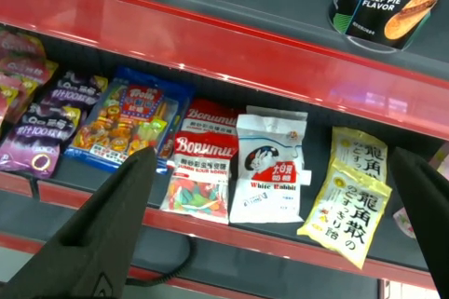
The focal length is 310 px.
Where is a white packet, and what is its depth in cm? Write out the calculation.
Position in the image: (271, 135)
Opposite edges: (265, 222), (269, 117)
Size in pixels = sqrt((269 - 265)^2 + (222 - 117)^2) = 105 px
Actual size ≈ 21.5 cm
Distance = focal length * actual size / size in pixels = 310 * 21.5 / 105 = 63.5 cm
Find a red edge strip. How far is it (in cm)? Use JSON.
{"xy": [17, 243], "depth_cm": 89.8}
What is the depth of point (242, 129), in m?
0.621
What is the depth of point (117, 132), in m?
0.594
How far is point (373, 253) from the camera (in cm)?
60.0
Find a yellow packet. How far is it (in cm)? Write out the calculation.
Position in the image: (352, 199)
Opposite edges: (316, 198), (376, 227)
Size in pixels = sqrt((376 - 316)^2 + (227 - 198)^2) = 67 px
Actual size ≈ 12.8 cm
Distance = focal length * actual size / size in pixels = 310 * 12.8 / 67 = 59.2 cm
